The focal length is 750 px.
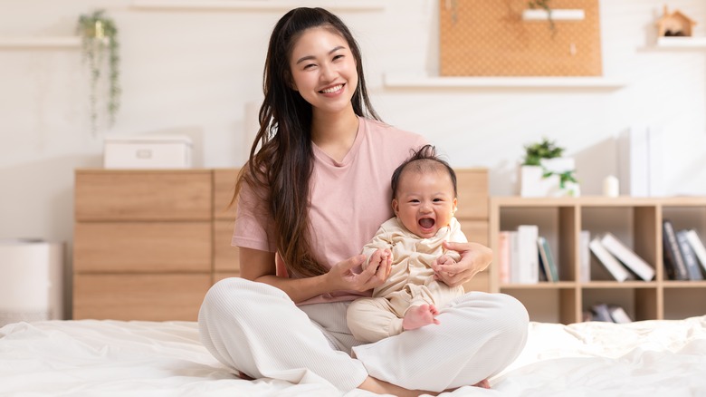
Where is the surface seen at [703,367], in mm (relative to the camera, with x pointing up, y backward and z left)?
(-326, -1443, -677)

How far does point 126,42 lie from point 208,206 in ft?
3.42

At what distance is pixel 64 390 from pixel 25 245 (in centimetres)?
232

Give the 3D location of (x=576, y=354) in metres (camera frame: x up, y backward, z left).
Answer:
(-0.38, -1.83, -0.55)

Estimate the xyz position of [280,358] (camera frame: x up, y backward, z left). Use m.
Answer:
(-0.31, -1.47, 0.14)

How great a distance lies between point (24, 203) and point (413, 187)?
2.82 m

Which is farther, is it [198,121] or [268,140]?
[198,121]

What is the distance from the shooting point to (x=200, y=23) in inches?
153

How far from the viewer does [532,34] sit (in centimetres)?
387

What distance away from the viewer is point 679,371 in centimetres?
144

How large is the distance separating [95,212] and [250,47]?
115cm

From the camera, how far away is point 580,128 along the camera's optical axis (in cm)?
392

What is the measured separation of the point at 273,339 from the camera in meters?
1.46

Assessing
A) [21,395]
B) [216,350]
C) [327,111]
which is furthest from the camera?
[327,111]

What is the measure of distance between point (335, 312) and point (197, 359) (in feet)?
1.20

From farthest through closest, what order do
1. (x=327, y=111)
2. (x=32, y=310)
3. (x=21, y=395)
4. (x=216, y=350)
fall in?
1. (x=32, y=310)
2. (x=327, y=111)
3. (x=216, y=350)
4. (x=21, y=395)

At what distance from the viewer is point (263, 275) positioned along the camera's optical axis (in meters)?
1.88

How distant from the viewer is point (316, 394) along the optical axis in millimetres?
1296

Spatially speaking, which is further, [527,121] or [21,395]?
[527,121]

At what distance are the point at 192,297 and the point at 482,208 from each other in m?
1.41

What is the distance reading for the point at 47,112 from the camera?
3854mm

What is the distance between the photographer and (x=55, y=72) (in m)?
3.86

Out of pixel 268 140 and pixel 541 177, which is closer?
pixel 268 140
